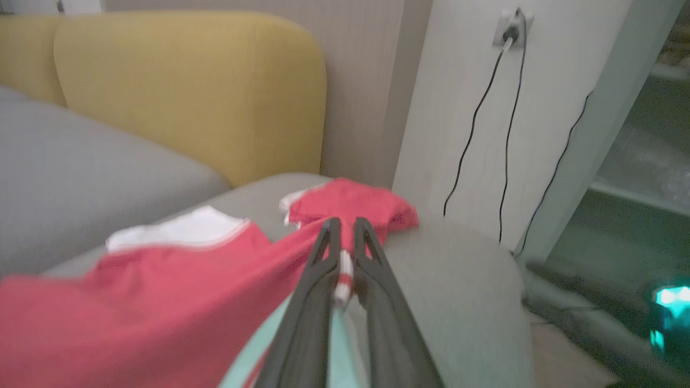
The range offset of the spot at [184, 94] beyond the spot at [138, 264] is 332 millimeters.
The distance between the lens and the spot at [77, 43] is 772 millimeters.
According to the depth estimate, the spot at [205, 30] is 572 millimeters from the camera.
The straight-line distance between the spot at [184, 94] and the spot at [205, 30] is 150 millimeters.
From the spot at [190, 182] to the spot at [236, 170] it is 103 millimeters.
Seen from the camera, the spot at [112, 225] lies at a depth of 428 millimeters.
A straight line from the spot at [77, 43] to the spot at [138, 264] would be 980 millimeters long.
